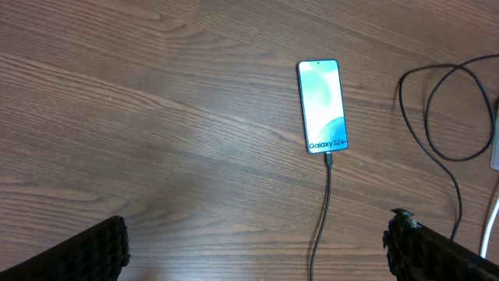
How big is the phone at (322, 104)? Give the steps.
True size ≈ 15.6 cm
Edge pixels: (317, 60), (328, 151)
Size in the image = √((328 − 317)² + (151 − 60)²) = 92 px
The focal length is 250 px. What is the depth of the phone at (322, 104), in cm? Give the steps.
Distance = focal length × true size ÷ size in the image = 250 × 15.6 ÷ 92 = 42.4 cm
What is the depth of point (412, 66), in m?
0.482
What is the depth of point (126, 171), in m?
0.369
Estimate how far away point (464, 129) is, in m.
0.507
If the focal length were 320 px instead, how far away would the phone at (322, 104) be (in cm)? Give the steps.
Distance = focal length × true size ÷ size in the image = 320 × 15.6 ÷ 92 = 54.3 cm
